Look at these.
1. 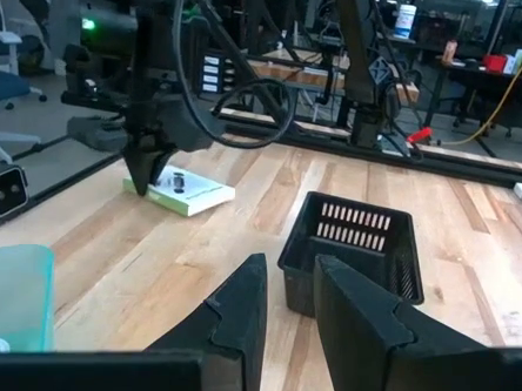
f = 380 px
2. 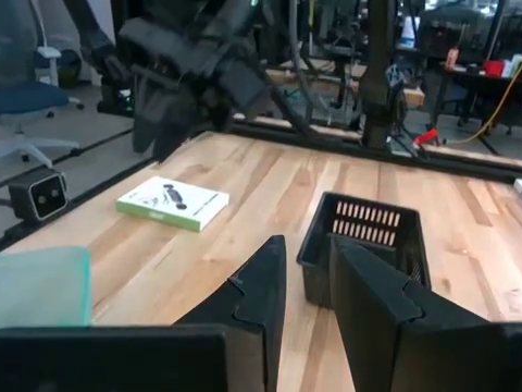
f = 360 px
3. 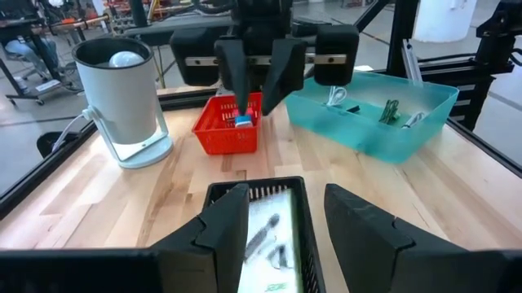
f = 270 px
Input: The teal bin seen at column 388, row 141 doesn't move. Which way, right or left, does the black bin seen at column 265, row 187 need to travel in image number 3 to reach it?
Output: right
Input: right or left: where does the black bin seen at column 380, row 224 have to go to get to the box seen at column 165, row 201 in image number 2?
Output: left
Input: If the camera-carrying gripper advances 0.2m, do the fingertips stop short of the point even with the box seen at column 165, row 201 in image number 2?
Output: Yes.
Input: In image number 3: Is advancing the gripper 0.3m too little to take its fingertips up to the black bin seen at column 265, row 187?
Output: No.
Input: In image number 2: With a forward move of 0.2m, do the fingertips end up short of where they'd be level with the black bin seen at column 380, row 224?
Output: Yes.
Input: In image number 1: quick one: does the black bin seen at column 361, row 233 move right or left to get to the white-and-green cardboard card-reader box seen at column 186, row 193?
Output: left
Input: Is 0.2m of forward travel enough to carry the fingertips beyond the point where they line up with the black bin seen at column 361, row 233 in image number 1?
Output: No.
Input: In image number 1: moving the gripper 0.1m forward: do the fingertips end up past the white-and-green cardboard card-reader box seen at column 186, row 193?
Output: No.
